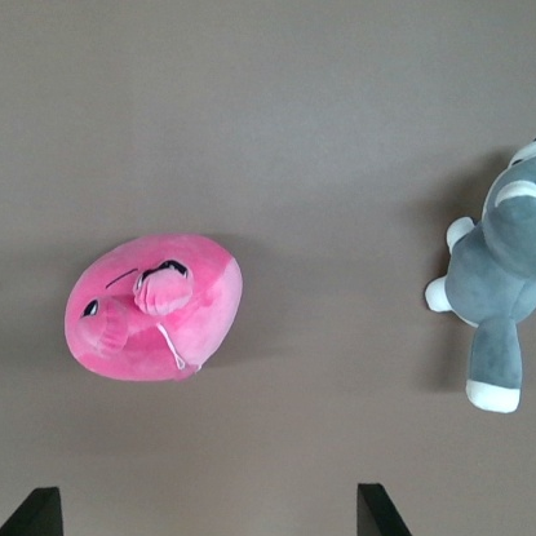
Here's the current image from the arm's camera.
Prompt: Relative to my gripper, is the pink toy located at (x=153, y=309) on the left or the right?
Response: left

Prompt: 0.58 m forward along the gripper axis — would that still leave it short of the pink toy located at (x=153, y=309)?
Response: no

